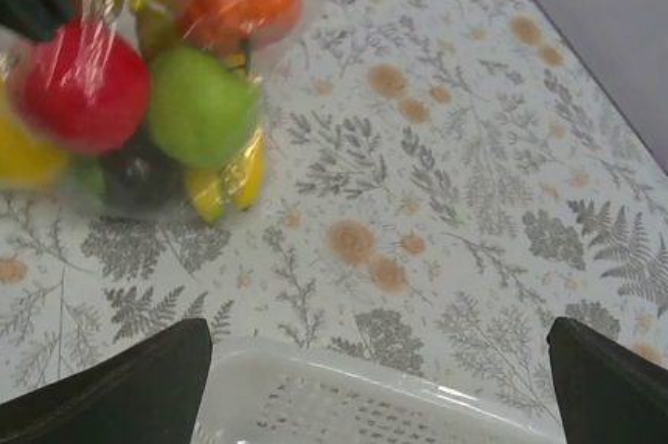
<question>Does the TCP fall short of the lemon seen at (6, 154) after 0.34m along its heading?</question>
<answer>no</answer>
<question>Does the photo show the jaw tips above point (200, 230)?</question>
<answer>no</answer>
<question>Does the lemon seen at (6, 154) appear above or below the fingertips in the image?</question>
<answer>above</answer>
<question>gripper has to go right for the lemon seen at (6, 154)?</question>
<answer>no</answer>
